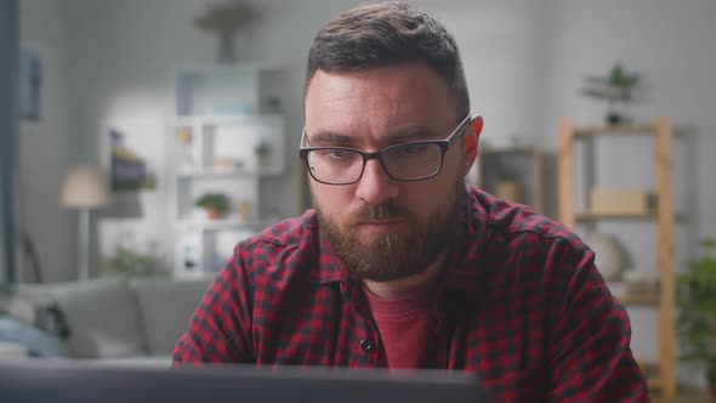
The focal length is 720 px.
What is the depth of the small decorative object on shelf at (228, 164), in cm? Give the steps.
Opposite edges: (213, 163), (244, 165)
True size ≈ 23.2 cm
Size in pixels = √((244 − 213)² + (165 − 163)²) = 31 px
Distance from the camera = focal length × true size / size in pixels = 720 × 23.2 / 31 = 538.8 cm
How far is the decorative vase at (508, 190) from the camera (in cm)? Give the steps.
Opposite edges: (495, 190), (524, 190)
True size ≈ 19.4 cm
Size in pixels = 524 − 495 = 29 px
Distance from the camera = focal length × true size / size in pixels = 720 × 19.4 / 29 = 481.7 cm
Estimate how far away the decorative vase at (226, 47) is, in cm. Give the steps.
Opposite edges: (227, 31), (227, 63)
True size ≈ 25.2 cm
Size in pixels = 63 − 31 = 32 px
Distance from the camera = focal length × true size / size in pixels = 720 × 25.2 / 32 = 567.0 cm
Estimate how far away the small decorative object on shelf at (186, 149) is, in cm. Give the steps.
Opposite edges: (183, 126), (187, 166)
True size ≈ 31.1 cm
Size in pixels = √((187 − 183)² + (166 − 126)²) = 40 px
Distance from the camera = focal length × true size / size in pixels = 720 × 31.1 / 40 = 559.8 cm
